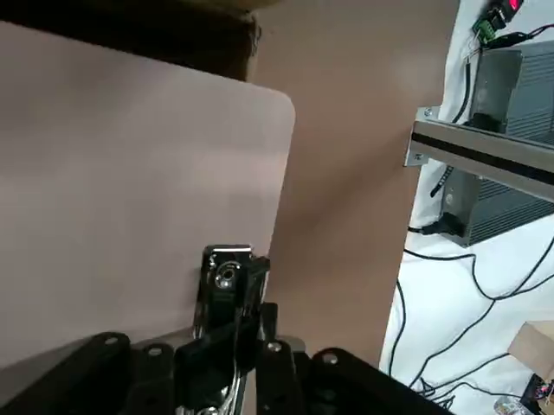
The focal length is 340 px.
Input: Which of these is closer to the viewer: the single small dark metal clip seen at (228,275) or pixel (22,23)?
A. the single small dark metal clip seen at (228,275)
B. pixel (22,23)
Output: A
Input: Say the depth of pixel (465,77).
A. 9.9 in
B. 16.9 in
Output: B
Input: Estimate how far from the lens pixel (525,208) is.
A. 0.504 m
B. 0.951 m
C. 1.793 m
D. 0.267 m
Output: A
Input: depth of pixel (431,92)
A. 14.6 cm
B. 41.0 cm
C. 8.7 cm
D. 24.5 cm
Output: B
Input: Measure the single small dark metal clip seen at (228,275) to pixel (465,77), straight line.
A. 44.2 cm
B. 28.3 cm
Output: A
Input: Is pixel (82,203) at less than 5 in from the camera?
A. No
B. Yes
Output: B
